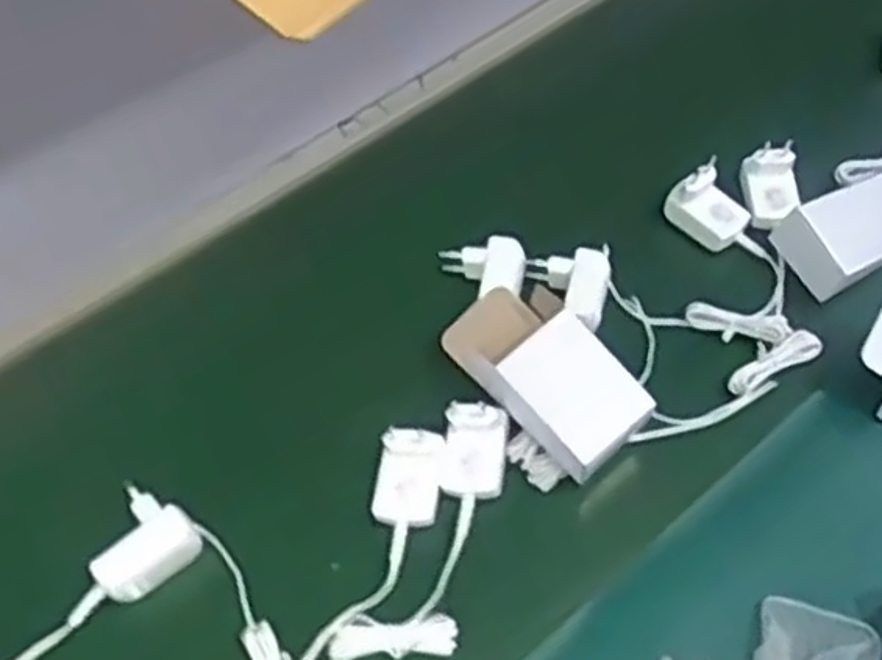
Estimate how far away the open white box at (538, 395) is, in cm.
68.8
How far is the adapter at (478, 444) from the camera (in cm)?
67.5
